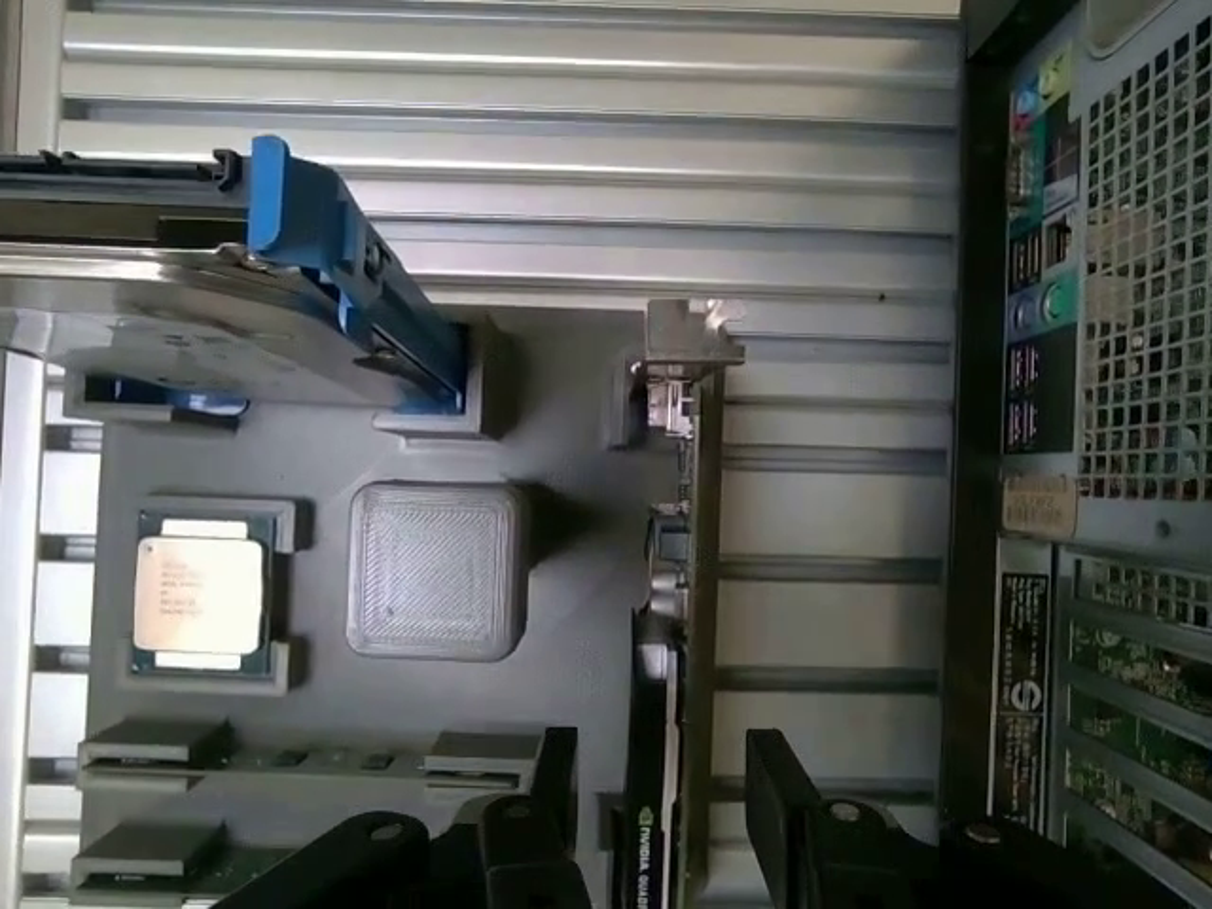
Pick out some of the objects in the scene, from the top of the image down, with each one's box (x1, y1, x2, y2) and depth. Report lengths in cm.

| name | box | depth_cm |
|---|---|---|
| blue and black bracket | [0, 136, 470, 417] | 10.3 |
| CPU processor | [129, 496, 299, 693] | 24.4 |

